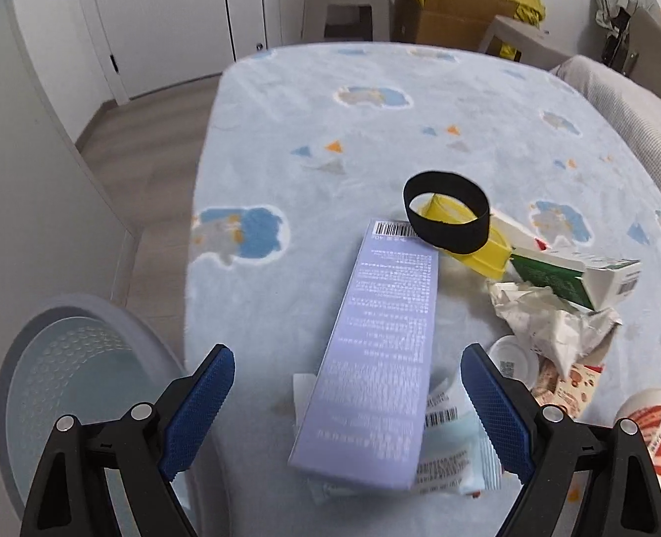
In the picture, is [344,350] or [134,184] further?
[134,184]

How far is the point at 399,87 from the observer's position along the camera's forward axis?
322mm

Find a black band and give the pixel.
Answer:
[447, 220]

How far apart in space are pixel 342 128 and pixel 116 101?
64.11 inches

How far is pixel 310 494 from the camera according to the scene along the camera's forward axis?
135 mm

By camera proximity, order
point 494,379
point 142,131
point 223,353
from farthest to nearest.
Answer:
1. point 142,131
2. point 223,353
3. point 494,379

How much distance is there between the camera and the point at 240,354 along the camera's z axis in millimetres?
174

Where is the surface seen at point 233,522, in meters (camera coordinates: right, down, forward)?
(-0.059, 0.146, 0.124)

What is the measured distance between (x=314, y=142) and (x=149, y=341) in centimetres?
21.4

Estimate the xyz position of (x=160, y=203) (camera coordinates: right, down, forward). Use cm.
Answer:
(-53.0, -20.2, 82.5)

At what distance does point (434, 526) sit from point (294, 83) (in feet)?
1.442

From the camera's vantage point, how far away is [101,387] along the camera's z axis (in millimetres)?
256

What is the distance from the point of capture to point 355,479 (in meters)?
0.082

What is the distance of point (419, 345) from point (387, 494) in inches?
3.80

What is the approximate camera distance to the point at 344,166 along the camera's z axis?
0.248m

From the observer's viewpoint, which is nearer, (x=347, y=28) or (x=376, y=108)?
(x=376, y=108)

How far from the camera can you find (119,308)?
0.171 meters

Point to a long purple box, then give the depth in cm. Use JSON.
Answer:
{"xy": [380, 331], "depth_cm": 12.5}

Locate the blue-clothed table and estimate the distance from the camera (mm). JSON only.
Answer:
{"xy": [346, 133], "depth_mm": 271}

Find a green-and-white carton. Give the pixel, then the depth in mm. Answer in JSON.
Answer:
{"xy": [579, 276], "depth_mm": 123}

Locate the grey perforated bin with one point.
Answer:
(73, 380)

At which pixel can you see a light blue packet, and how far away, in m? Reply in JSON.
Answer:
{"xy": [450, 469], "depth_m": 0.116}

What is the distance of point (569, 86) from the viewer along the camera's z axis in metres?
0.417
